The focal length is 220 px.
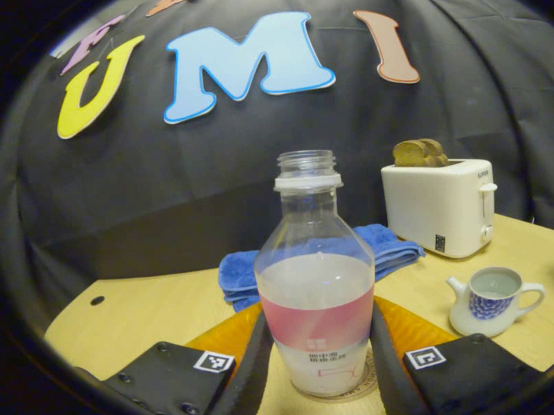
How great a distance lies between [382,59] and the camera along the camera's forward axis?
38.3 centimetres

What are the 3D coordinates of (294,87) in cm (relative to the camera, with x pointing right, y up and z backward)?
(2.6, 28.9, -39.8)

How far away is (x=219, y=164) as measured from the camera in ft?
1.394

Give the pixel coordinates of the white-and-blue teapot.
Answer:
(491, 299)

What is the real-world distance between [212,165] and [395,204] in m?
0.383

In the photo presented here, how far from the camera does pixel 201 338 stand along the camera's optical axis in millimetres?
94

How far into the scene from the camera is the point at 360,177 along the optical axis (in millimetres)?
441

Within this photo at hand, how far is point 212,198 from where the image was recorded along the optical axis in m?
0.441

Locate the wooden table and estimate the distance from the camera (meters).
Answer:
(148, 309), 0.350 meters

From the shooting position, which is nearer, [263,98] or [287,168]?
[287,168]

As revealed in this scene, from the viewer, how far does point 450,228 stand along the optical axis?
10.74 inches

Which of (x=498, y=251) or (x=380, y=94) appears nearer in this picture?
(x=498, y=251)

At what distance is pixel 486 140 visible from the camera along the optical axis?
0.386 metres

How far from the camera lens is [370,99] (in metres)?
0.407

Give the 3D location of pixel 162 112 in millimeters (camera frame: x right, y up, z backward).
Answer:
(-266, 234, -399)

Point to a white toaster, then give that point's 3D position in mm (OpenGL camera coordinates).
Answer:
(439,206), at (262, 1, -284)

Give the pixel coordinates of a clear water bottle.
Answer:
[313, 275]

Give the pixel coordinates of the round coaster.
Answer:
(362,385)

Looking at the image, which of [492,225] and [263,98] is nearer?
[492,225]

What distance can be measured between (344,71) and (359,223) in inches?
16.11

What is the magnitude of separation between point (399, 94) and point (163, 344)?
61.6 centimetres

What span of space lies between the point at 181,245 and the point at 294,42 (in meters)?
0.592

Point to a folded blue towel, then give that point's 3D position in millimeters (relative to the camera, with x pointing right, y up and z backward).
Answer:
(385, 251), at (182, -86, -331)
